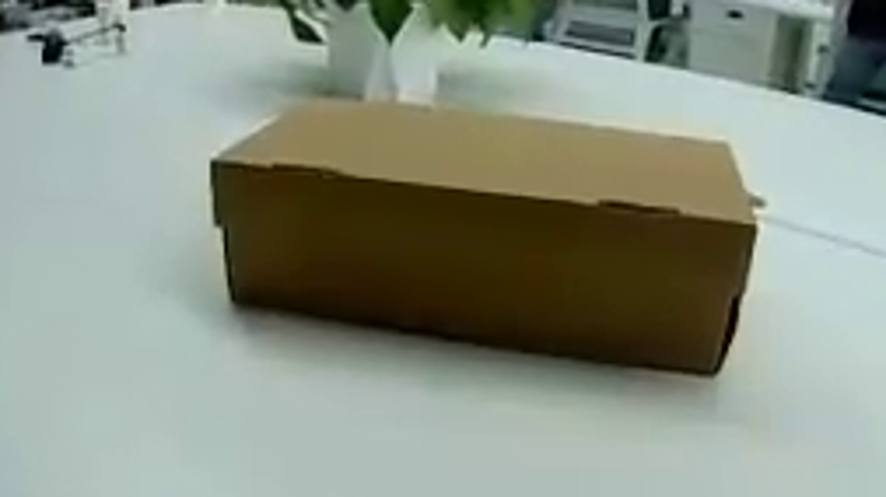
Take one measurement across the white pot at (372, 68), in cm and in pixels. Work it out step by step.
Actual size ≈ 14.5 cm
Opposite edges: (326, 50), (441, 57)
Size in pixels = √((441 − 326)² + (57 − 50)²) = 115 px
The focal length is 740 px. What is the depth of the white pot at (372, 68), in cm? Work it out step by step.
Depth = focal length × actual size / size in pixels = 740 × 14.5 / 115 = 93.3 cm
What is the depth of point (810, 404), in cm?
37.3
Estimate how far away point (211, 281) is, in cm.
44.9
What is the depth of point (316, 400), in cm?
35.0
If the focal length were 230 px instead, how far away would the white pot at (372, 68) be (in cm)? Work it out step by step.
Depth = focal length × actual size / size in pixels = 230 × 14.5 / 115 = 29.0 cm
